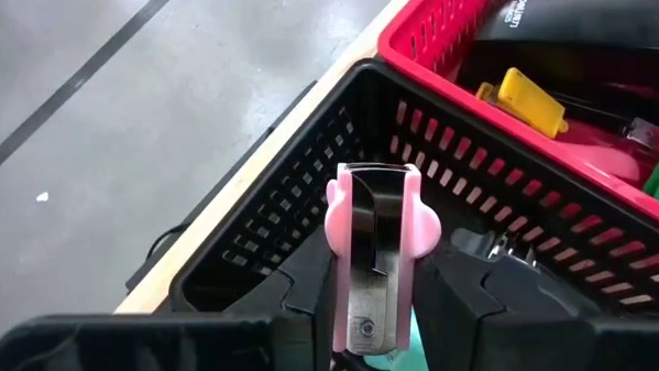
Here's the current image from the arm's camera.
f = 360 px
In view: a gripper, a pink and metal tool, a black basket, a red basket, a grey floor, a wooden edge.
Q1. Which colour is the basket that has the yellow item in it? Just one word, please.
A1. Red

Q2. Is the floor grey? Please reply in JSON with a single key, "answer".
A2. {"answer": "yes"}

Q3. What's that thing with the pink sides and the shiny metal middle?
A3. A pink and metal handheld tool, possibly a staple remover

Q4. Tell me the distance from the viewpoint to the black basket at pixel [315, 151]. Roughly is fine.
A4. 13 centimetres.

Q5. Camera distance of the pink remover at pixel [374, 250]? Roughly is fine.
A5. 9 centimetres.

